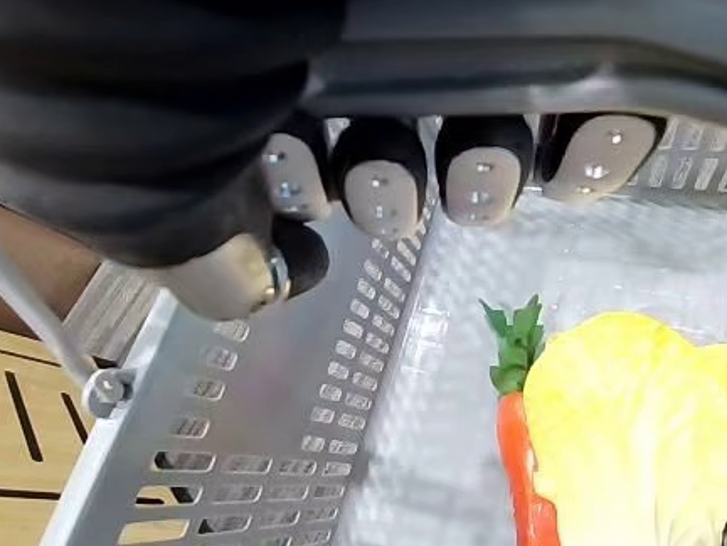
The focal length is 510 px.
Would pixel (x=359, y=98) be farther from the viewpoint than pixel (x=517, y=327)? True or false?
false
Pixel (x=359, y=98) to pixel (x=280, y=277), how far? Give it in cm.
4.1 cm
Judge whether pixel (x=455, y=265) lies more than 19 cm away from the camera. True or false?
true
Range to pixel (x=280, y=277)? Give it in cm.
10.2 cm
